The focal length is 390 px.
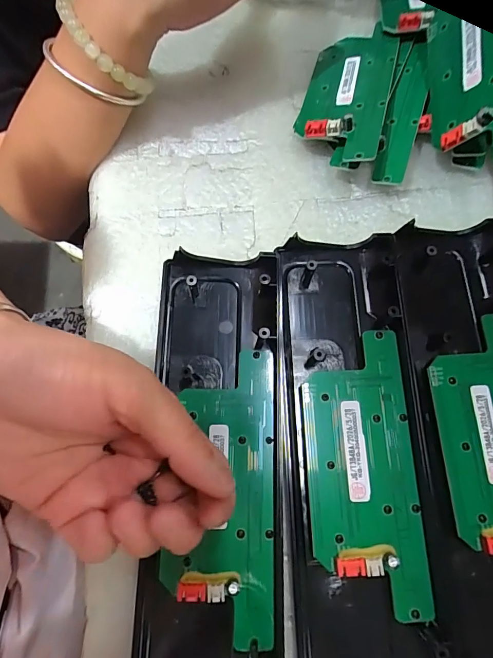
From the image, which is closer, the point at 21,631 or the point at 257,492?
the point at 257,492

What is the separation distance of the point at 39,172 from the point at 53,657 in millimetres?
307

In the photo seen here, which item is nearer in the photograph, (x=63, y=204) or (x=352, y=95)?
(x=352, y=95)

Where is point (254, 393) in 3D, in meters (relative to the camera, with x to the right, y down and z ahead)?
(0.005, 0.034, 0.208)

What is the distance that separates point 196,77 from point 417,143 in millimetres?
160

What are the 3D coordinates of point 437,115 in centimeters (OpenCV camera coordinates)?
(12.2, -13.6, 24.8)

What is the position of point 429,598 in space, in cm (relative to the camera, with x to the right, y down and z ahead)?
(8.6, 12.6, 18.2)

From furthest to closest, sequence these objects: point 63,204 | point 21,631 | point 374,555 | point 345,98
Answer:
point 63,204, point 345,98, point 21,631, point 374,555

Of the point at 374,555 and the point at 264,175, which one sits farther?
the point at 264,175

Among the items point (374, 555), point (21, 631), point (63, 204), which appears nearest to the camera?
point (374, 555)

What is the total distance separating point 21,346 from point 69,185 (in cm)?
16.6

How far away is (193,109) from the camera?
271 mm

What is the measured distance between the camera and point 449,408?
206 mm

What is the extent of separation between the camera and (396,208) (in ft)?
0.82

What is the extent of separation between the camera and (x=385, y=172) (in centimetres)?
23.9

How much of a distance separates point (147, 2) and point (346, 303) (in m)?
0.19

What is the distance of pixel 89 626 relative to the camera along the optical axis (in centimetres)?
19.0

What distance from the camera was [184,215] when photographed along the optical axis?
0.814ft

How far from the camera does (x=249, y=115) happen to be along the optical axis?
0.884 ft

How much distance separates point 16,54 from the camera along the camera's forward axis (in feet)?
1.09

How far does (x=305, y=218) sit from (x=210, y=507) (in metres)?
0.18

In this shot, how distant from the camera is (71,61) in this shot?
0.697 feet

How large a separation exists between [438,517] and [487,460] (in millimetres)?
39
